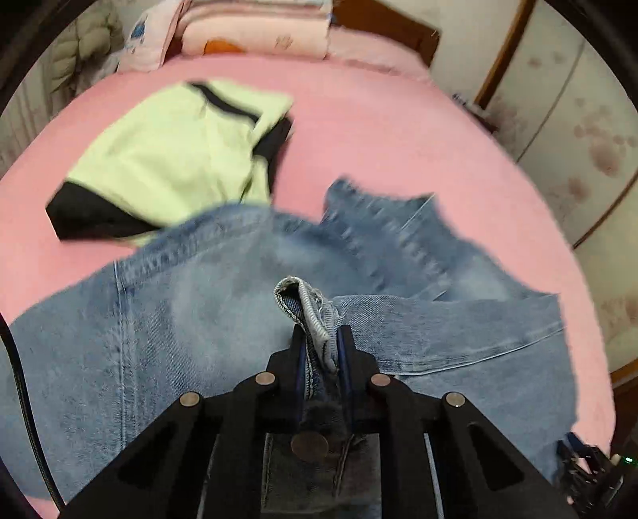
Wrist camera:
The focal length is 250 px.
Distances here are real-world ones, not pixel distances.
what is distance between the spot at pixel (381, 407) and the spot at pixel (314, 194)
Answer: Looks like 0.243 m.
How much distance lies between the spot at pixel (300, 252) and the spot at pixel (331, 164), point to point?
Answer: Looks like 0.175 m.
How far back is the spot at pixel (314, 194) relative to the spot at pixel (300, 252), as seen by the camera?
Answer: Just about 0.070 m.
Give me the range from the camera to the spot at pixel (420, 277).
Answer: The depth is 0.227 m.
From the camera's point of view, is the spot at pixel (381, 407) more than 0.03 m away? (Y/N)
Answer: Y.
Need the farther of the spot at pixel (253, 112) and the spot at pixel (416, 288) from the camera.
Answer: The spot at pixel (253, 112), by depth.
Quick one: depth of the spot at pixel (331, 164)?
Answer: Maybe 0.312 m.
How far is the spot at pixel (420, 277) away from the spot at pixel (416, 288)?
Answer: About 0.014 m, straight-line.
